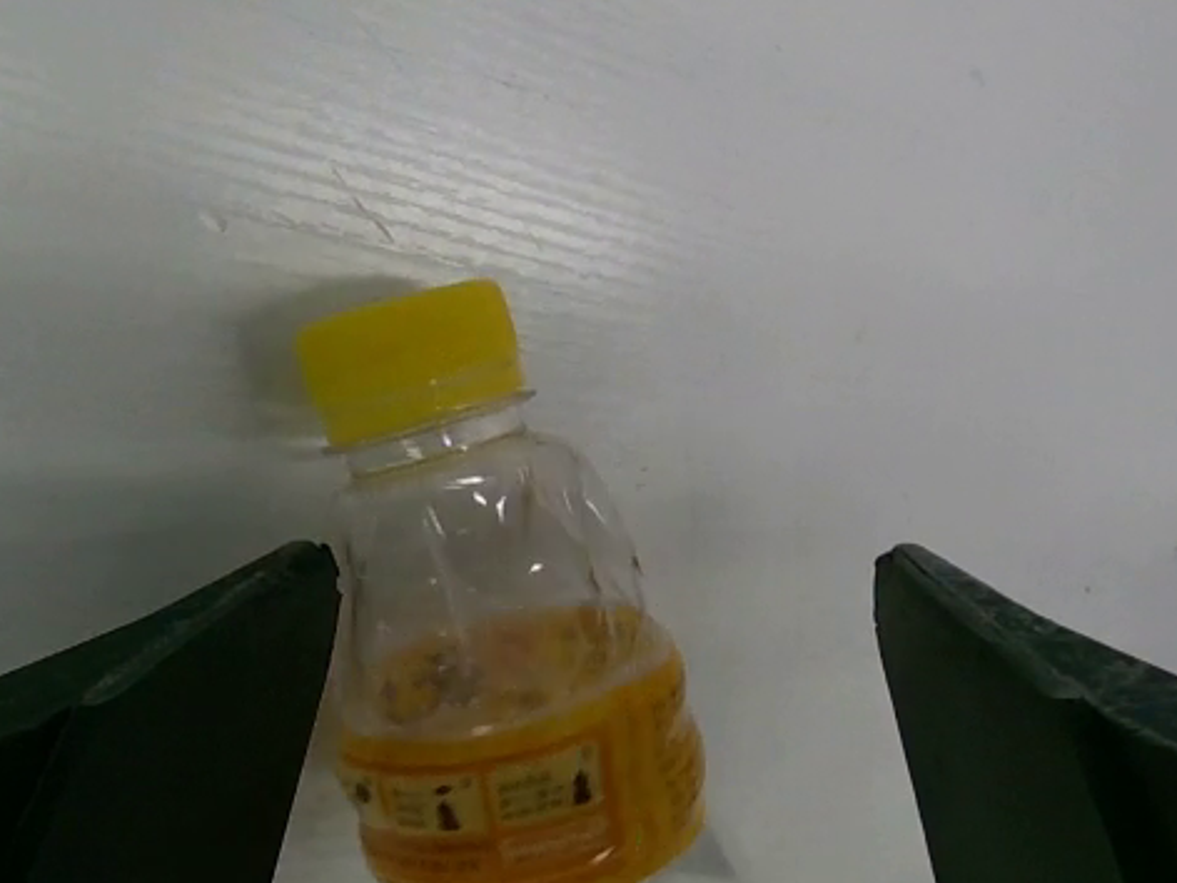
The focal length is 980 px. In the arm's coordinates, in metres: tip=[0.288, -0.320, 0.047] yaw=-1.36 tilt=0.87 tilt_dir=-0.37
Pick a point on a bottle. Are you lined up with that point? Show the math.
Bottle: pixel (522, 744)
Going straight down, the gripper lands at: (590, 559)
Offset right in the image ≈ -0.021 m
Offset up in the image ≈ -0.017 m
Image right, in the arm's axes = (cos(yaw), sin(yaw)) = (cos(-1.36), sin(-1.36)) = (0.209, -0.978)
Image up, in the arm's axes = (-sin(yaw), cos(yaw)) = (0.978, 0.209)
Move = offset right · image right + offset up · image up = -0.021 · (0.209, -0.978) + (-0.017) · (0.978, 0.209) = (-0.021, 0.017) m
Goal = tip + move = (0.288, -0.320) + (-0.021, 0.017) = (0.267, -0.303) m
Length of the move = √((-0.021)² + 0.017²) = 0.027 m
Lined up (within 0.02 m)? 0.027 ≥ 0.02, so no
